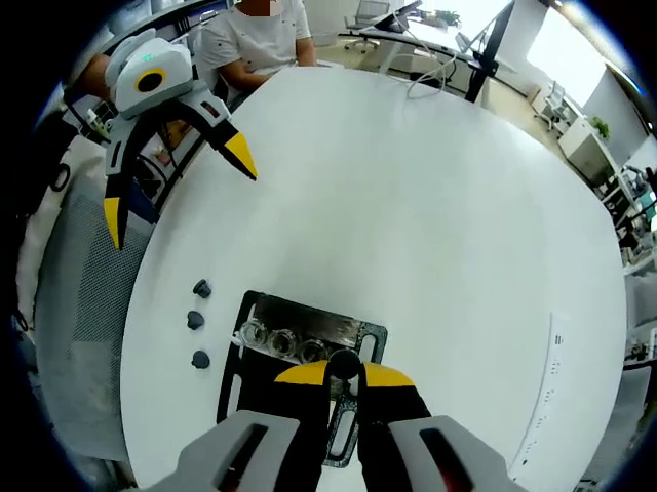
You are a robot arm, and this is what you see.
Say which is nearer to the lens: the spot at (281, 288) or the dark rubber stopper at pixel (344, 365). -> dark rubber stopper at pixel (344, 365)
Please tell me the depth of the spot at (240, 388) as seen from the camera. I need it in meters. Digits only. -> 0.168
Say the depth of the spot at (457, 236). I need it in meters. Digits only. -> 0.229
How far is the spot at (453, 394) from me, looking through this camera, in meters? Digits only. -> 0.171
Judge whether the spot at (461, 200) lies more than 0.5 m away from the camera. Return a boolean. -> False
